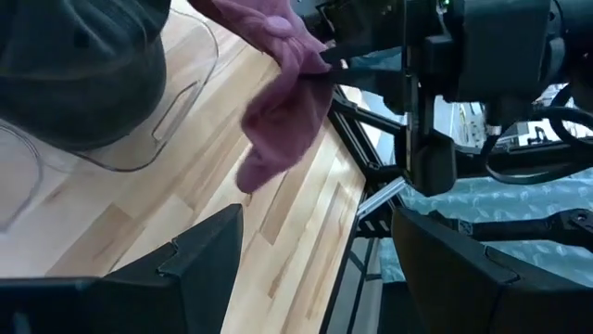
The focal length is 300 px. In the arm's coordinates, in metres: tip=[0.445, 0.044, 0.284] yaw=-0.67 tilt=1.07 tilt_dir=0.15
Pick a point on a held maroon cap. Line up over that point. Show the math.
Held maroon cap: at (282, 97)
Spot straight below the gripper: (77, 256)
Offset right in the image ≈ 0.042 m
Offset up in the image ≈ 0.100 m
Image right, in the arm's axes = (cos(yaw), sin(yaw)) = (cos(-0.67), sin(-0.67)) = (0.784, -0.621)
Image up, in the arm's axes = (-sin(yaw), cos(yaw)) = (0.621, 0.784)
Move = offset right · image right + offset up · image up = 0.042 · (0.784, -0.621) + 0.100 · (0.621, 0.784) = (0.095, 0.052) m
New position = tip + move = (0.445, 0.044) + (0.095, 0.052) = (0.540, 0.096) m
Distance to move = √(0.095² + 0.052²) = 0.108 m
Lined up before the move (within 0.02 m)? 0.108 ≥ 0.02, so no
